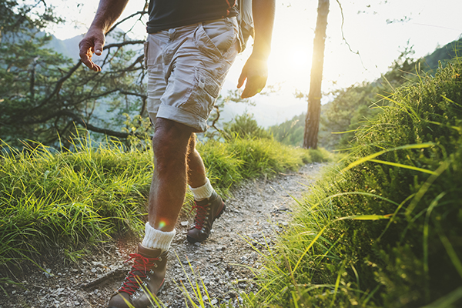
Of the hiking boot @ 205,217 and the white sock @ 157,239, which sits deeper in the scene?
The hiking boot
how far away is the hiking boot @ 205,217 from the spot at 361,246
~74.8 centimetres
What depth does the camera see the spot at 361,246 at?
~60.1 centimetres
Compare the depth of the spot at 92,169 and the spot at 173,119. Which is farther?
The spot at 92,169
Find the distance between the khaki cargo shorts and the camera.
~88.0 centimetres
what depth is the spot at 192,96 at
~86.2 centimetres
If you stretched a string from the khaki cargo shorts @ 189,70 straight to the white sock @ 157,239, how long would it be?
~58.4 centimetres
How far is the spot at 92,169 away from the spot at 192,96?
~81.6 centimetres
